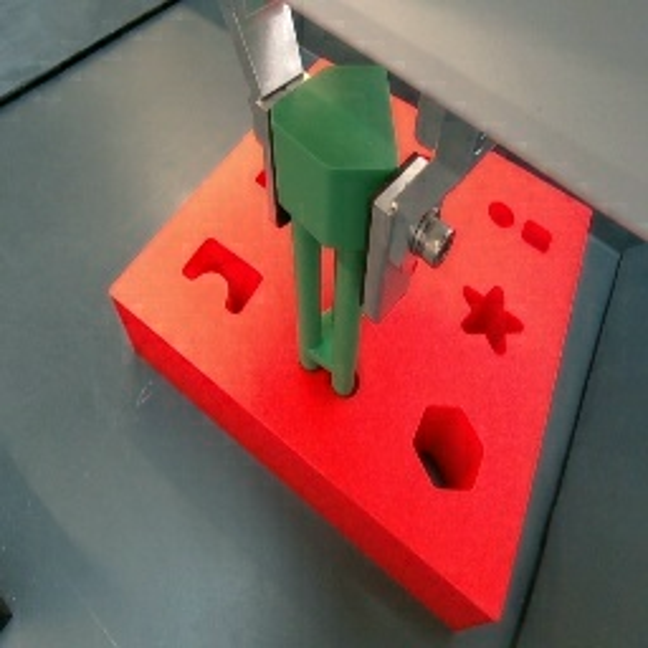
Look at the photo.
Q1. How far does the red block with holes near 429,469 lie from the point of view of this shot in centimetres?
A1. ~24.1 centimetres

